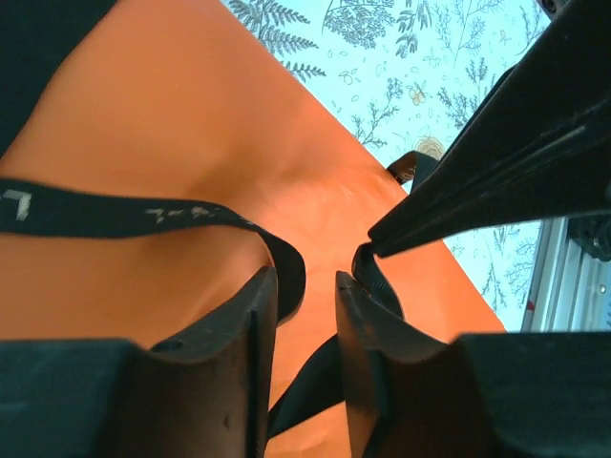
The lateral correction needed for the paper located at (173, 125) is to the left.
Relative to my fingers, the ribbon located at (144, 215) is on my left.
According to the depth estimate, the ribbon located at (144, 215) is 16.1 cm from the camera.
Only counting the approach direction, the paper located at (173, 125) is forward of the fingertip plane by 5.9 cm.
